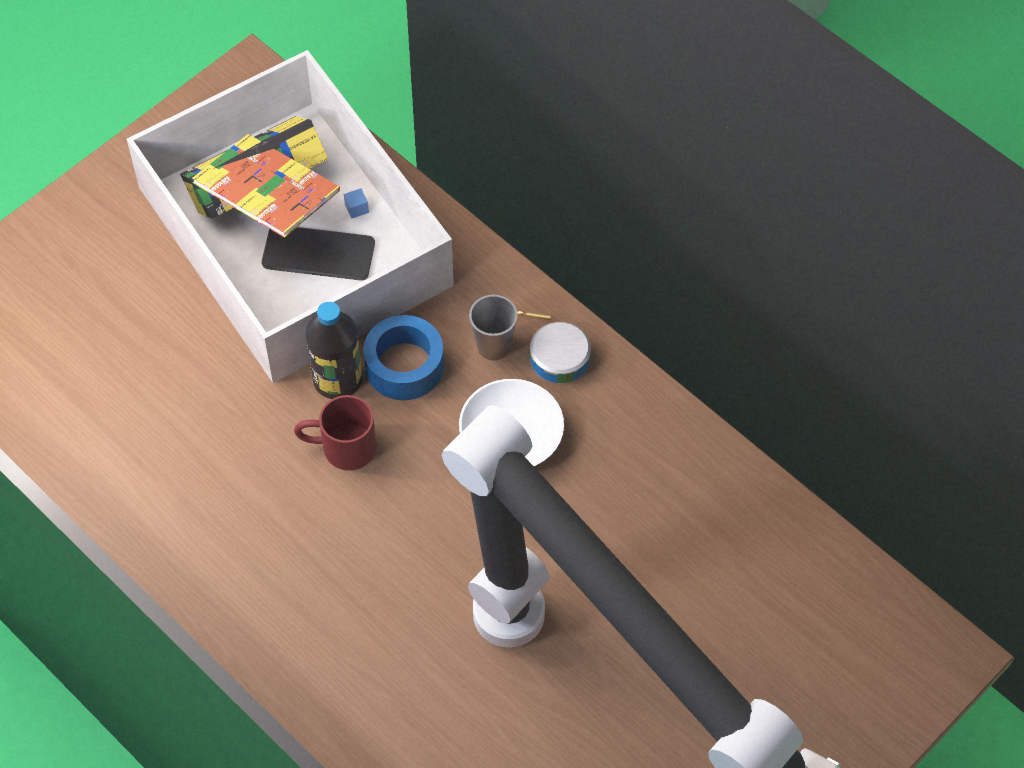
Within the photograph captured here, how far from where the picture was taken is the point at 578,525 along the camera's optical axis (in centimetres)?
240.0

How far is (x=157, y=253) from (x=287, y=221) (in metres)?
0.23

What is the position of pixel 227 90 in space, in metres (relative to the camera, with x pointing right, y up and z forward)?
(-0.414, 0.428, 3.089)

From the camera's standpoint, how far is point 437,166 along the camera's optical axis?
3.94m

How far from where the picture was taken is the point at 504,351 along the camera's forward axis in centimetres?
298.3

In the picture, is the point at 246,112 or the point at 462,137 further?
the point at 462,137

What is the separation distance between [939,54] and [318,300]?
5.979 ft

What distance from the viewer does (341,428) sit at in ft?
9.64

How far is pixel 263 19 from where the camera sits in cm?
438.6

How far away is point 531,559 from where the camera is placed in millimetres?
2690

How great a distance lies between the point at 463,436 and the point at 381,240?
28.87 inches

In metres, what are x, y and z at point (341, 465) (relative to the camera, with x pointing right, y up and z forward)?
(-0.233, -0.111, 2.900)

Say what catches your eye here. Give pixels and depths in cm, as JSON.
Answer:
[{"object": "cup", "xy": [493, 325], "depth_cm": 300.5}, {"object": "mug", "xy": [344, 432], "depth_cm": 293.5}]

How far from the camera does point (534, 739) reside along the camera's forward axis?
2.71 meters

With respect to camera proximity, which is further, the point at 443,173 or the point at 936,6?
the point at 936,6

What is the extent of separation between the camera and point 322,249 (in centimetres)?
308.0

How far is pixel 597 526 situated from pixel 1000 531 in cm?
76.3
